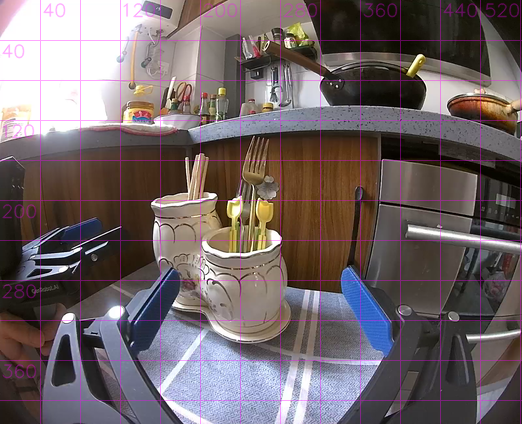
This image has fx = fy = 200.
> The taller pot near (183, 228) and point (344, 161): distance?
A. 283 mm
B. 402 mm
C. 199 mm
A
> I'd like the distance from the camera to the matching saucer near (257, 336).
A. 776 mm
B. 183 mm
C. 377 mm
B
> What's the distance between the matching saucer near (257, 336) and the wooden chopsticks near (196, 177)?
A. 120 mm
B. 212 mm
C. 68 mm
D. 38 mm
B
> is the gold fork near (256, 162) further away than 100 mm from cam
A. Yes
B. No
A
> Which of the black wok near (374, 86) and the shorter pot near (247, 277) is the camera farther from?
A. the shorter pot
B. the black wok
B
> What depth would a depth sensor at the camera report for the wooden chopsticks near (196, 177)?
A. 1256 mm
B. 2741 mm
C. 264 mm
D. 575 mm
C
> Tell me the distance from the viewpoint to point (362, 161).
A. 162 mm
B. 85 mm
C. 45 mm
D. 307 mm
D
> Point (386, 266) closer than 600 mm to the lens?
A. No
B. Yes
B
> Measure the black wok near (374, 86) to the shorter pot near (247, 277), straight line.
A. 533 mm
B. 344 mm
A
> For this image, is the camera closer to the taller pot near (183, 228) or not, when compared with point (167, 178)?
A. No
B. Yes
B
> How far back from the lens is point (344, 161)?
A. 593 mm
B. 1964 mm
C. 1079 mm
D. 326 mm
D
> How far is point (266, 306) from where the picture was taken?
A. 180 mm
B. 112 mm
A
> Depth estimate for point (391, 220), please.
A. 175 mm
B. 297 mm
B
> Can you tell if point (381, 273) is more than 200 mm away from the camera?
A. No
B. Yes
B
